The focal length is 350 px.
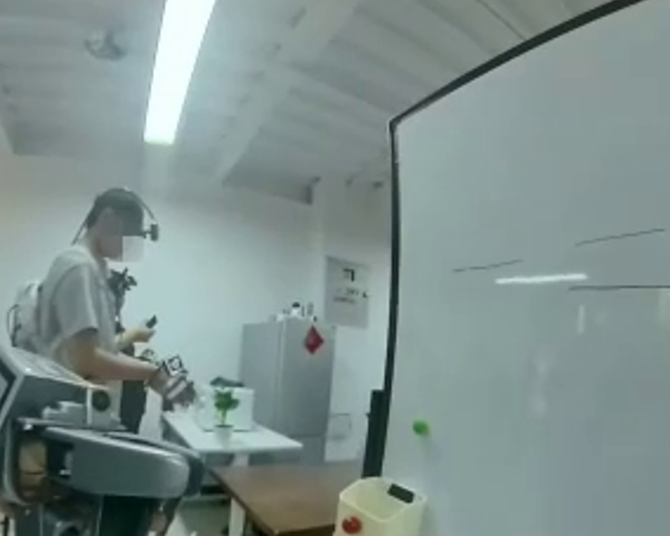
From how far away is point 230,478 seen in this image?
138.6cm

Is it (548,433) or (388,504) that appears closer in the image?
(548,433)

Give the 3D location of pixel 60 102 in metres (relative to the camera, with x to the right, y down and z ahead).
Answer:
(-2.271, -1.677, 2.622)

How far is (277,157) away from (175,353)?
7.767ft

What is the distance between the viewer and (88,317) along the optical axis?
112.5cm

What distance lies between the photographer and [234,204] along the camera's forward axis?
156.24 inches

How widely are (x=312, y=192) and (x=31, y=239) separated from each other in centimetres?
316.8

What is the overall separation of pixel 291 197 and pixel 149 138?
2040mm

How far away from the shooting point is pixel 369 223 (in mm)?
4654

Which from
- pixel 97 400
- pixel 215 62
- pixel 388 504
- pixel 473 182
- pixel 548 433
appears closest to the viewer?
pixel 97 400

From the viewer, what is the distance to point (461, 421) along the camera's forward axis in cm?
66.9

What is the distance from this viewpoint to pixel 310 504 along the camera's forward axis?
1.182m

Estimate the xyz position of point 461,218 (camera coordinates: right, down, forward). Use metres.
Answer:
(0.264, -0.108, 0.798)

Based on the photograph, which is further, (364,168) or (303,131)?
(364,168)

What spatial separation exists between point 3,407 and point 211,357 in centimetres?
342.9

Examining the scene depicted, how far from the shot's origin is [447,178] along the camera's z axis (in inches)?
33.33

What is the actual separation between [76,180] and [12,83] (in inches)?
44.11

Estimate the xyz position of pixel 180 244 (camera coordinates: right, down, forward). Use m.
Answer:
(-1.544, -0.301, 3.499)

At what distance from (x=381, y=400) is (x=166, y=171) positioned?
11.877 ft

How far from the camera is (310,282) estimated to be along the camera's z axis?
421.2 centimetres

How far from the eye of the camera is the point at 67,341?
1.077 meters

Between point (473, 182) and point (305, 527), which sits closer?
point (473, 182)

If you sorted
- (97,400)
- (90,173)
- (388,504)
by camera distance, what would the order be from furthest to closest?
1. (90,173)
2. (388,504)
3. (97,400)
